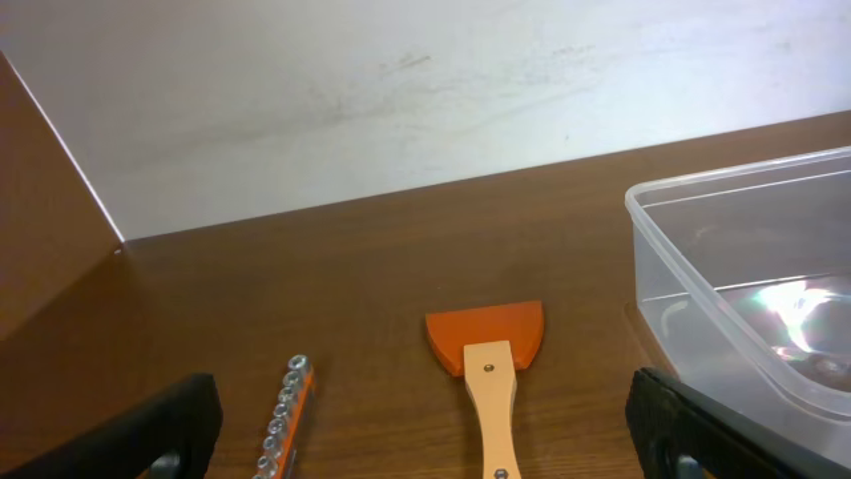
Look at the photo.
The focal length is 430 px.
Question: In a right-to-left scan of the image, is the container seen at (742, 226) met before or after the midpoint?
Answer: before

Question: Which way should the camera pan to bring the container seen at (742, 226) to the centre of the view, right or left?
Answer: right

